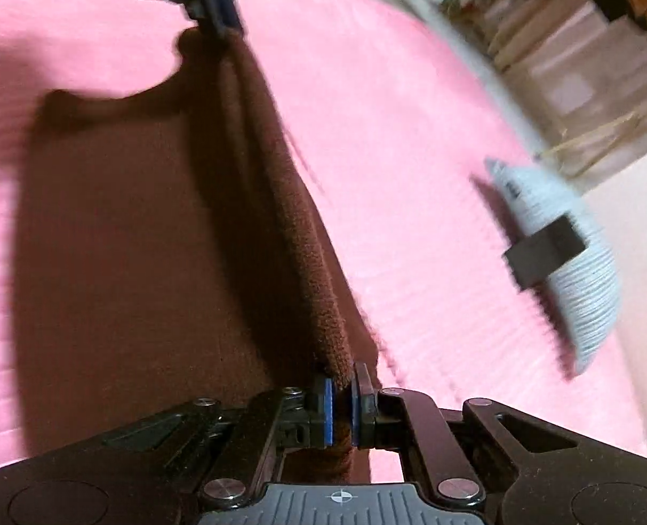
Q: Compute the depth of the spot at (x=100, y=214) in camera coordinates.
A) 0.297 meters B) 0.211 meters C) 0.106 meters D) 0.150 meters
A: B
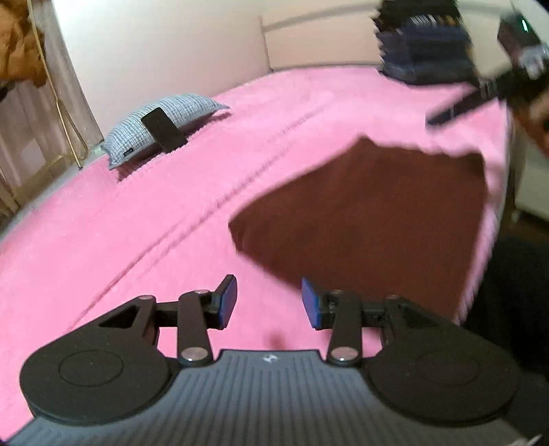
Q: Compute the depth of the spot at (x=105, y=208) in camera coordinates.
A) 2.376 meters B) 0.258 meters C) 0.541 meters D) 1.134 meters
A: C
